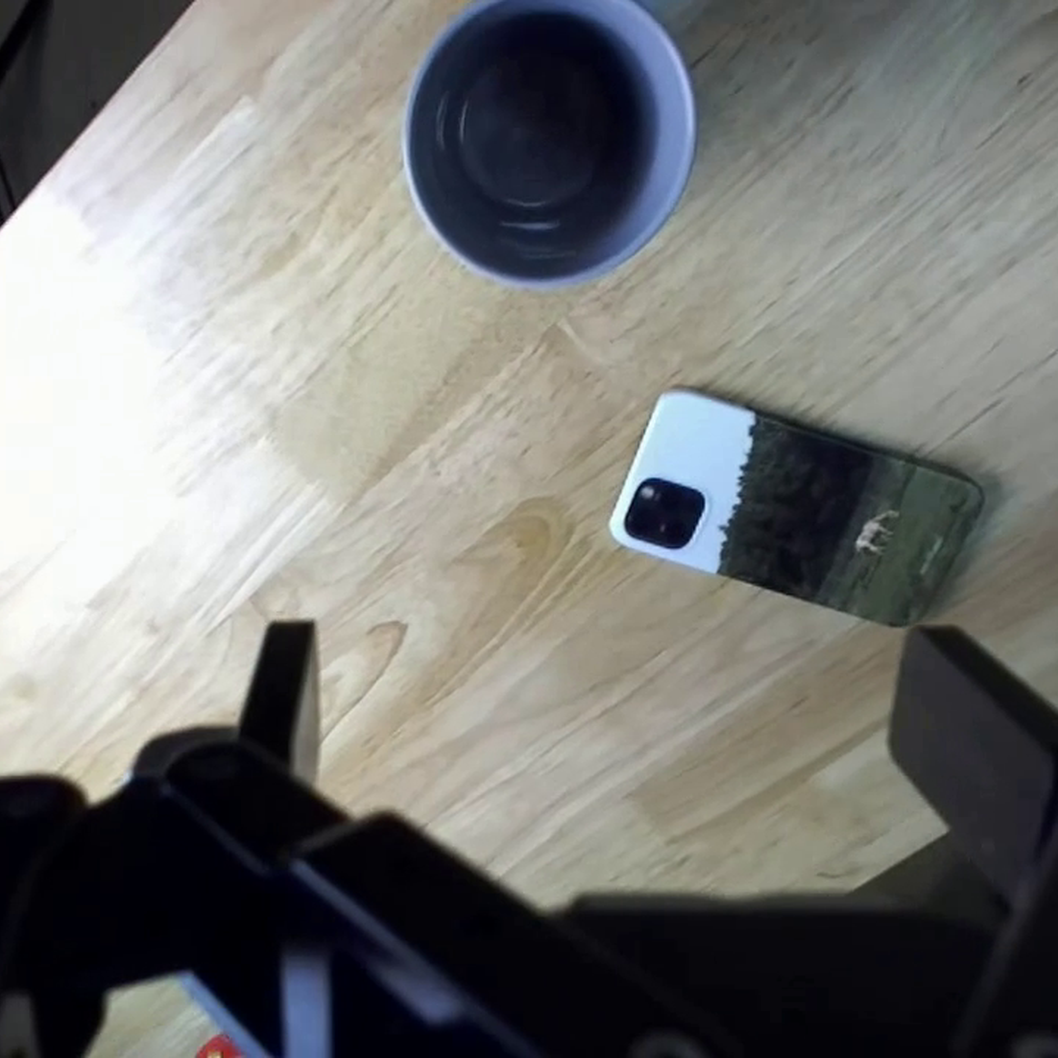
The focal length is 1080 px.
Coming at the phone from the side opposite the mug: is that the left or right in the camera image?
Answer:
Right
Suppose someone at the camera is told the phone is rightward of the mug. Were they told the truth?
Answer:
Yes
